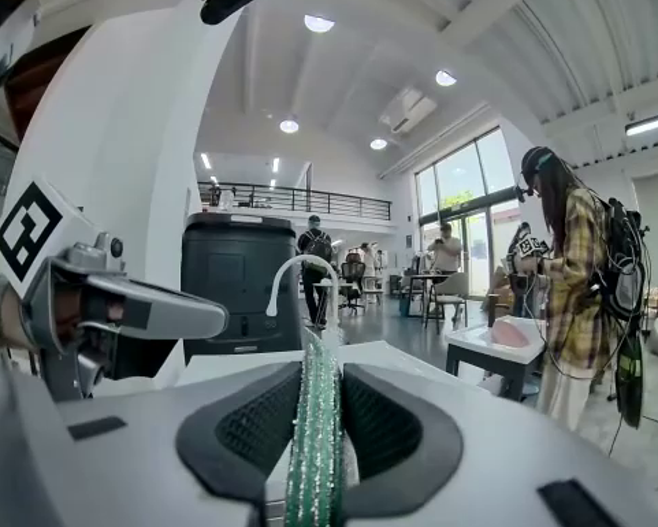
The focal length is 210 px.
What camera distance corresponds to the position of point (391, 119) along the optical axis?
4.711 metres

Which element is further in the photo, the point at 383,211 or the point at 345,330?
the point at 383,211

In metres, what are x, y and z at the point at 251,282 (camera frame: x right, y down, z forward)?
(-0.341, 0.084, 0.863)

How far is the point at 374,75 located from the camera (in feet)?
12.039

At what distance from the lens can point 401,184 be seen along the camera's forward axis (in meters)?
6.372

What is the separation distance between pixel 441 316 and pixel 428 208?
3.934m

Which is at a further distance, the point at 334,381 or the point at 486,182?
the point at 486,182

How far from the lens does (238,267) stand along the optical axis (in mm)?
842

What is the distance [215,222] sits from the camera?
30.24 inches

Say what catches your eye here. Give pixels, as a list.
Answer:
- scrubber (316, 456)

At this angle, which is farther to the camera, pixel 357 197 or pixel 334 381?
pixel 357 197

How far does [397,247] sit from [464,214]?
90.20 inches

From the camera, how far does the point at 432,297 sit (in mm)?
2609

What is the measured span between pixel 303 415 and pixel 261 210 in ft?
20.474

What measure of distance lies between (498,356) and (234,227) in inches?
48.27

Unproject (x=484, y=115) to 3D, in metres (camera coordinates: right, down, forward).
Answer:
(3.327, -3.122, 3.199)

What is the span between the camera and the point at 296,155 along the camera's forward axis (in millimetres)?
5530

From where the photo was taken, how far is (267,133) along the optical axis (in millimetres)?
5046
